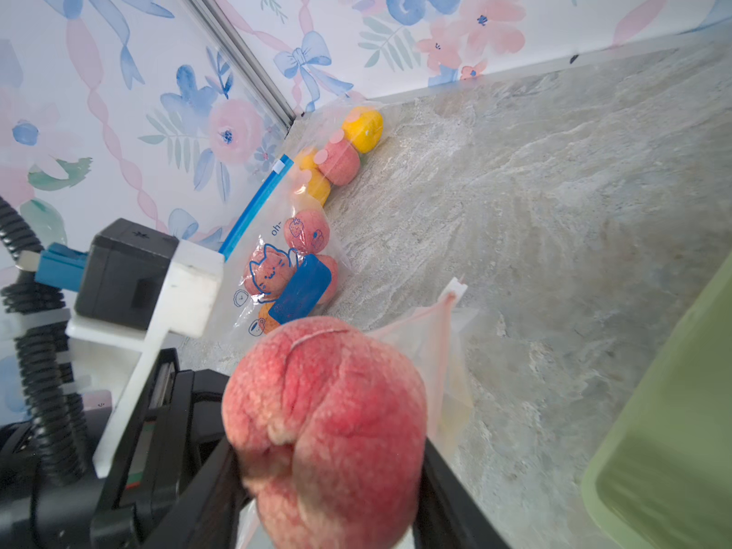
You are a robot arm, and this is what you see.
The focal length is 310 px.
1. In this picture, how far from the camera is the red-pink peach near [328, 410]?
(A) 3.2 in (B) 6.2 in
(A) 3.2 in
2. Out of the spot at [148, 332] and the spot at [467, 219], which one is the farther away?
(A) the spot at [467, 219] (B) the spot at [148, 332]
(A) the spot at [467, 219]
3. Give me the range from the camera to the spot at [674, 73].
(A) 14.2 in (B) 30.2 in (C) 63.9 in
(A) 14.2 in
4. Please verify whether the lens is less than 20 in from the spot at [650, 216].
(A) No (B) Yes
(B) Yes
